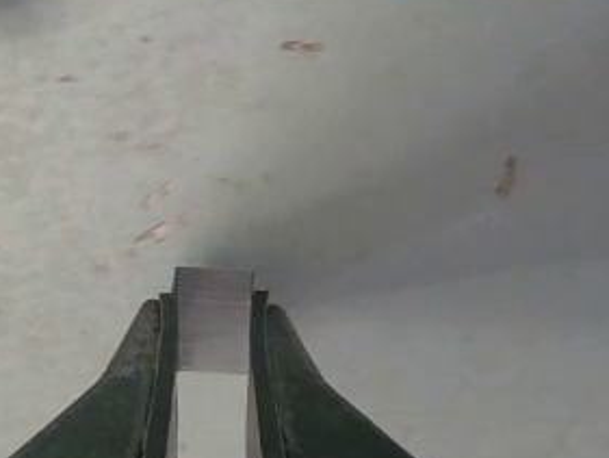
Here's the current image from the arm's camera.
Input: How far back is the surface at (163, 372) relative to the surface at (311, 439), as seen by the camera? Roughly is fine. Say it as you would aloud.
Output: twenty millimetres
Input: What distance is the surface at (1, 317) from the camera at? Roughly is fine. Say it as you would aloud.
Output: one hundred sixty millimetres
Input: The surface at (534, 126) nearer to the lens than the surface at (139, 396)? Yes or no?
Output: no
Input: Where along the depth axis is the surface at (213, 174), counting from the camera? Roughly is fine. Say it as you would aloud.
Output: one hundred forty-five millimetres
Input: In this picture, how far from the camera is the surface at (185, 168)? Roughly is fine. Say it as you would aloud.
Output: one hundred forty-four millimetres
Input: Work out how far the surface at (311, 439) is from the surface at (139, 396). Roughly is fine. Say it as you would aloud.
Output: twenty-one millimetres
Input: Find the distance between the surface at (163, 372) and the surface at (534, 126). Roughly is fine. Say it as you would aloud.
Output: sixty-seven millimetres
